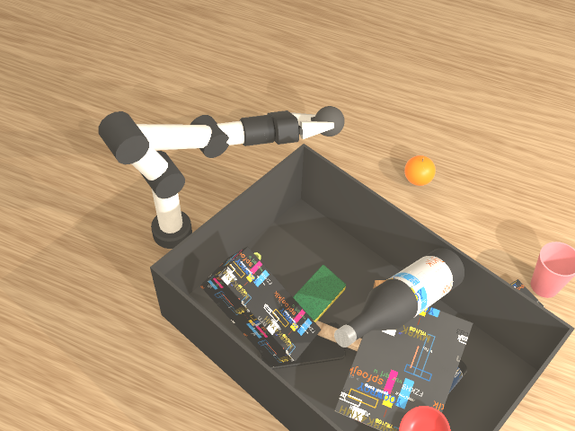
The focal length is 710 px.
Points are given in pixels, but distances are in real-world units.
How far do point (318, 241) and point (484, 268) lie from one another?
0.364 metres

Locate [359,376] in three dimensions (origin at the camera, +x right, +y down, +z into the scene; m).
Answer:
(0.120, 0.268, 1.179)

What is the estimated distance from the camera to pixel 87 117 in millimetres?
1671

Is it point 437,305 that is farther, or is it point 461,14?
point 461,14

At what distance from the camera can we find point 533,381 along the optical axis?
1114 millimetres

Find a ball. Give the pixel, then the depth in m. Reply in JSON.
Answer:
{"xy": [331, 117], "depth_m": 1.492}

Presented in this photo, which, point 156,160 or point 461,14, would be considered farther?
point 461,14

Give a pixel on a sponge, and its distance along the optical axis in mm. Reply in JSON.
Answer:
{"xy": [320, 293], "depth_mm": 1303}

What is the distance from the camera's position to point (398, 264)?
1.420 m

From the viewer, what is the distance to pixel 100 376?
128.2 centimetres

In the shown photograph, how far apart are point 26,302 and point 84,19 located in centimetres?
86.3

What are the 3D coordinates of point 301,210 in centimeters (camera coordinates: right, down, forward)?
(3.0, -1.1, 151.6)

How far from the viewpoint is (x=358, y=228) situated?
56.89 inches

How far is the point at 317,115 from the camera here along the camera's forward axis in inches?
59.38

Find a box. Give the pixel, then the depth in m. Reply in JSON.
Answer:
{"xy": [403, 369], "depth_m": 1.175}

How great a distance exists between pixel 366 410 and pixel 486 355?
29.7 centimetres

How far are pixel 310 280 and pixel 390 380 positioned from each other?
0.242 m

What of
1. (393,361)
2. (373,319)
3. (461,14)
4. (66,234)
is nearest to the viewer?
(373,319)

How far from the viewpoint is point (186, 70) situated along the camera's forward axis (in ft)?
5.828

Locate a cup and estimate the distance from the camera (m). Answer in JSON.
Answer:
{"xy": [557, 262], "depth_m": 1.397}

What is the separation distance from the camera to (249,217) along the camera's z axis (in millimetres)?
1397
